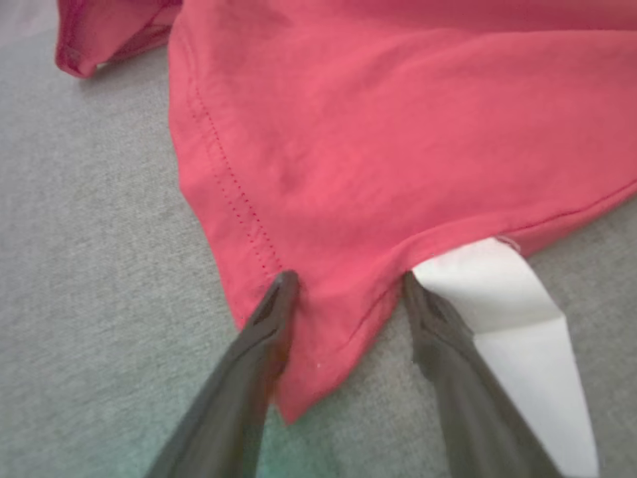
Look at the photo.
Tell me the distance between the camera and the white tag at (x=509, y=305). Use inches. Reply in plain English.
That's 3.4 in.
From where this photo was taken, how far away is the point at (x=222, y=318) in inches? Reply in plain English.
That's 3.9 in.
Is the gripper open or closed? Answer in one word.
Open
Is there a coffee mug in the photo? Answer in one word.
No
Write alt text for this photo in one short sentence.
Two dark gripper fingers reach toward the edge of a red piece of fabric with a white tag, lying on a grey surface.
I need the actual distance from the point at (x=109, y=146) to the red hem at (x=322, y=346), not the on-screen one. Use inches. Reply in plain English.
Close to 4.9 in.
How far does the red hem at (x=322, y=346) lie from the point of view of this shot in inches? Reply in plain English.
Roughly 3.6 in from the viewpoint.
